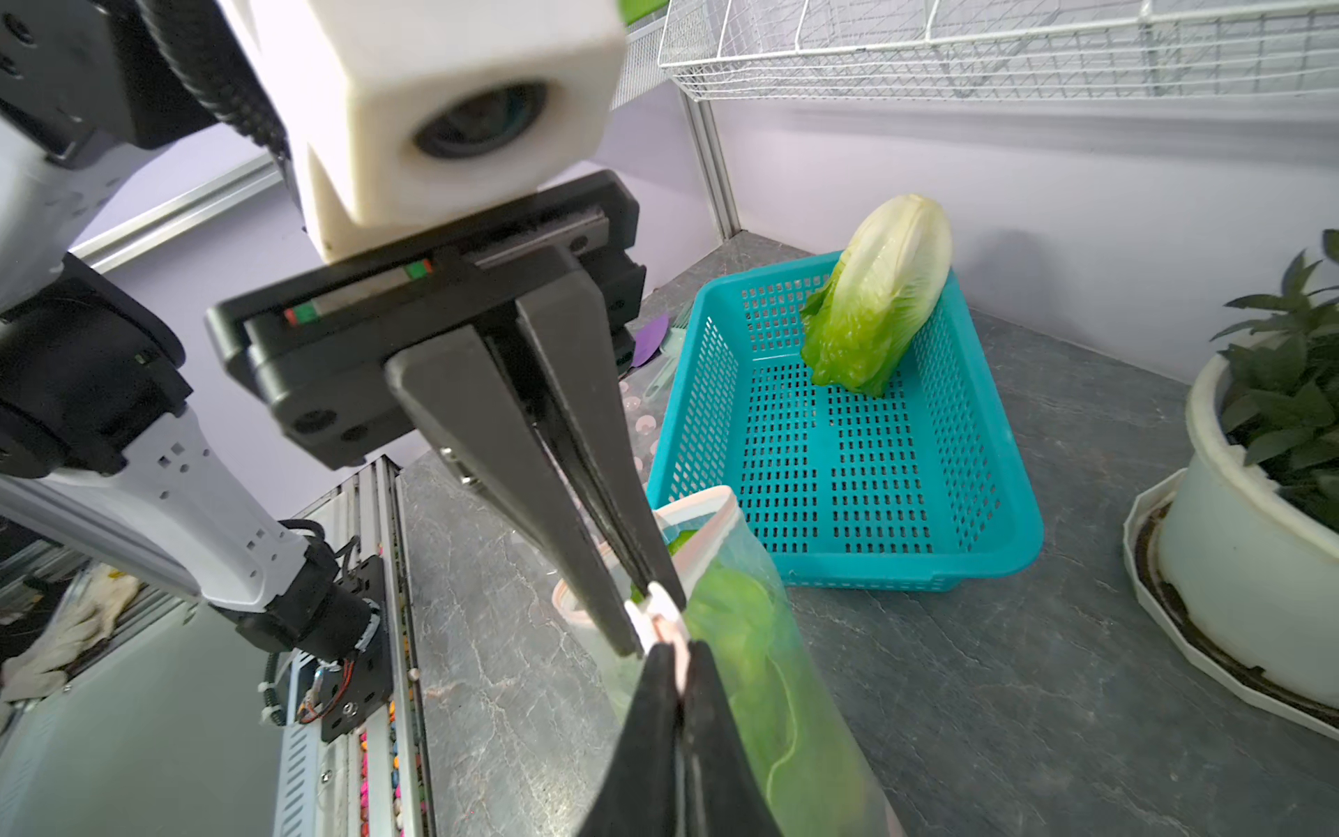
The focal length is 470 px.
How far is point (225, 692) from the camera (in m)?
0.552
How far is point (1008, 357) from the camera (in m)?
0.484
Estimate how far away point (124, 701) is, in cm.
60.1
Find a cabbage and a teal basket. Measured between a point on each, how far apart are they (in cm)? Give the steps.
Cabbage: pixel (867, 312), depth ≈ 44.2 cm
Teal basket: pixel (886, 492), depth ≈ 43.0 cm
Offset in the image plane ≈ 15.7 cm
Depth offset = 44.2 - 43.0 = 1.2 cm
Straight-line distance = √(offset in the image plane² + depth offset²) = √(15.7² + 1.2²) = 15.7 cm
